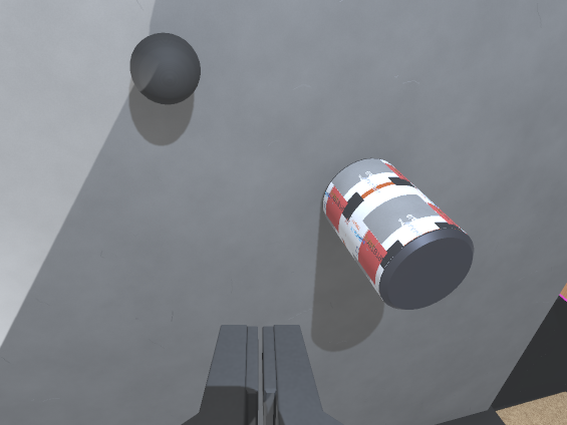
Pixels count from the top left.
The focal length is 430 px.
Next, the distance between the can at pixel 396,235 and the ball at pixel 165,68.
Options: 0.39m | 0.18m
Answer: 0.18m
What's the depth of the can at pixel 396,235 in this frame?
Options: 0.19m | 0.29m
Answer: 0.29m
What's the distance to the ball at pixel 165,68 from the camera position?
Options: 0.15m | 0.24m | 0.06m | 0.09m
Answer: 0.24m
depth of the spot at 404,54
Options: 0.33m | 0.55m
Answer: 0.33m
